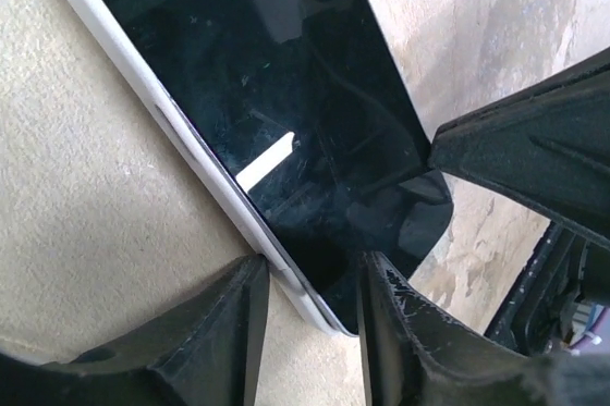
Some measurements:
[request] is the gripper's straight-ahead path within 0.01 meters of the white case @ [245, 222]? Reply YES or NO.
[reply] NO
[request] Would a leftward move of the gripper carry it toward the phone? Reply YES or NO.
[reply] YES
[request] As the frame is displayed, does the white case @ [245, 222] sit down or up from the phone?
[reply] down
